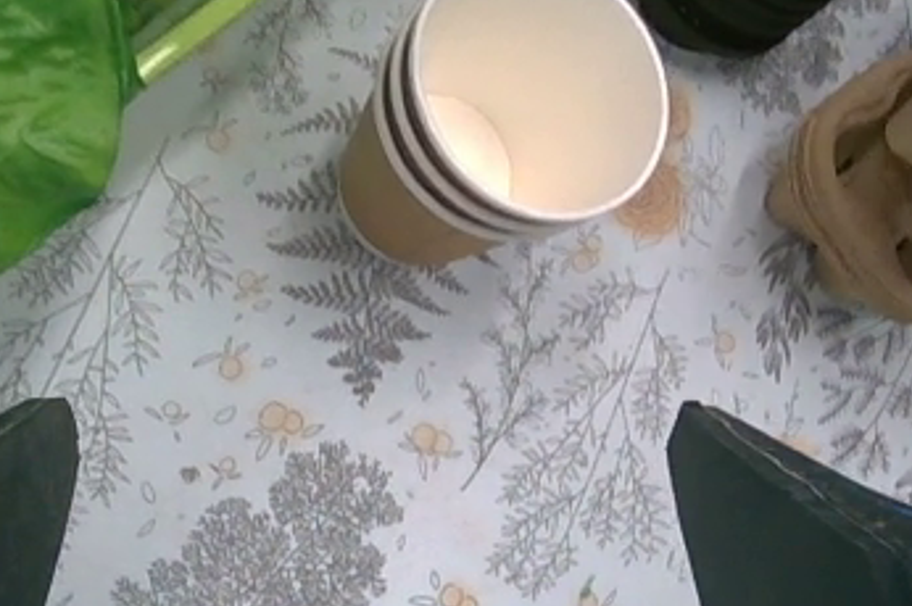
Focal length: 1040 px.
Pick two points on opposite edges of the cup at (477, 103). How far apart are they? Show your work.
Actual span: about 10.2 cm
Opposite edges: (354, 137), (657, 55)
Span in pixels = sqrt((657 - 354)^2 + (137 - 55)^2) = 314 px
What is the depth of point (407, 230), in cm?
36.1
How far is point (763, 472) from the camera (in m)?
0.115
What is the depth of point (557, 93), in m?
0.364
